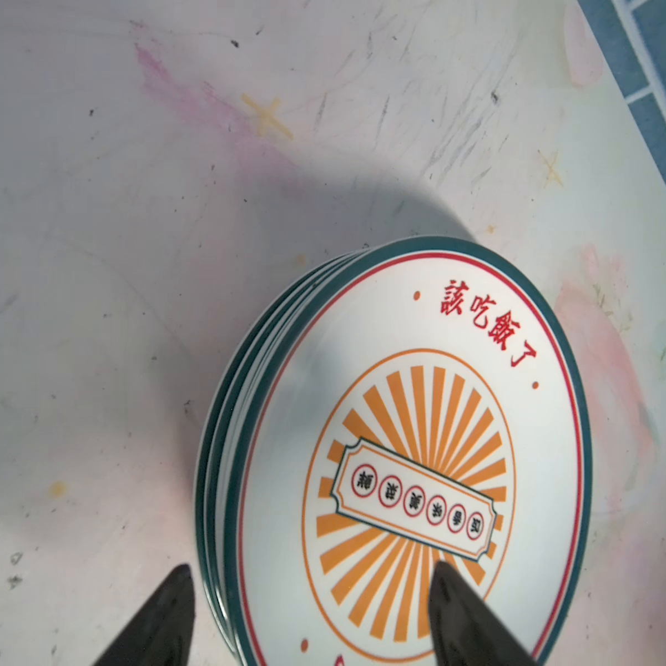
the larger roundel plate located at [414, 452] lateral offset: 4.3 cm to the right
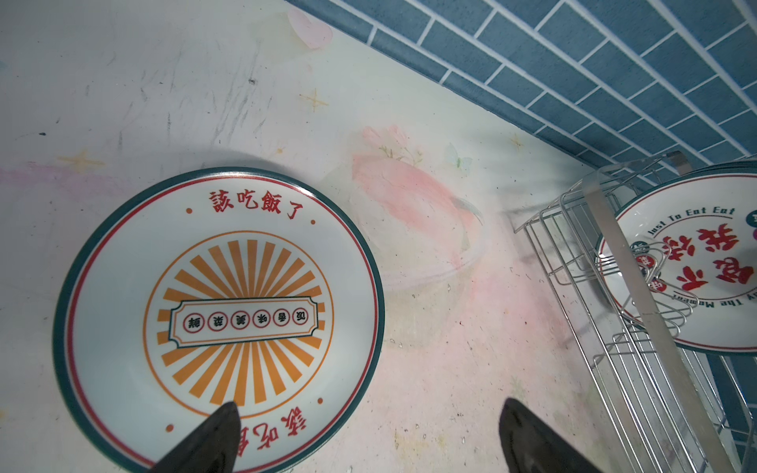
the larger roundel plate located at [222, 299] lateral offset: 9.3 cm to the left
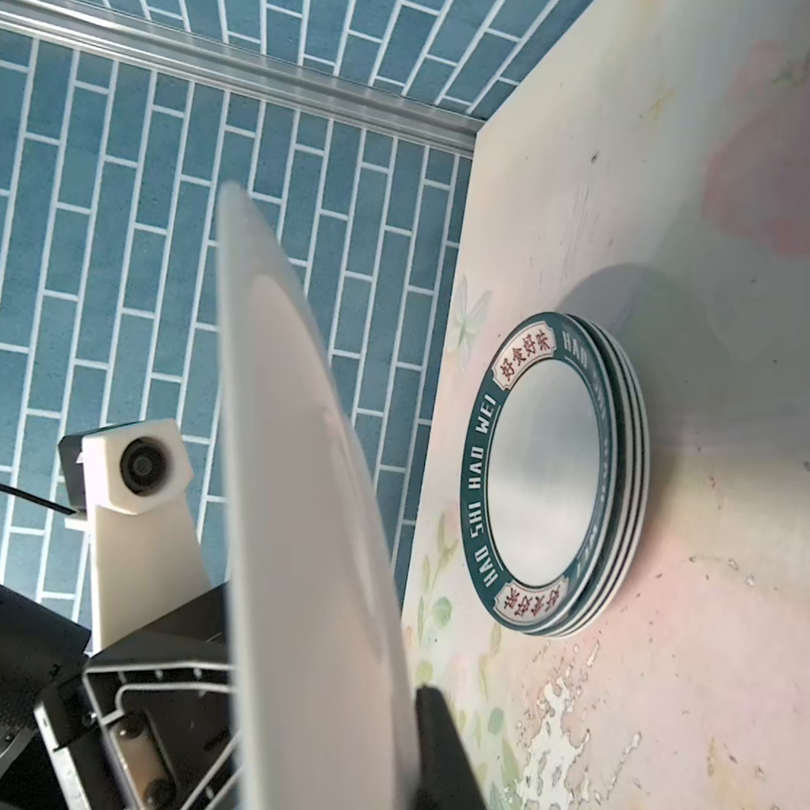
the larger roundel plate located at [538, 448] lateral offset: 10.7 cm to the right
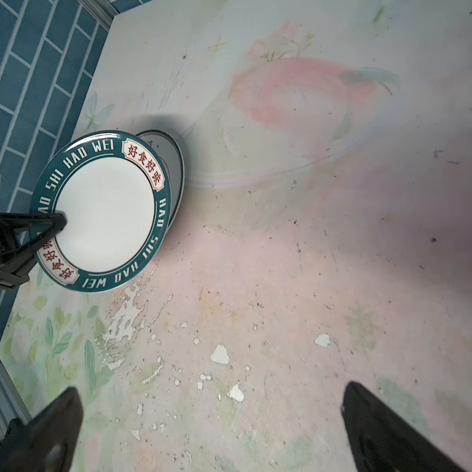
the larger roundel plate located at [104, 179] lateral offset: 12.1 cm to the left
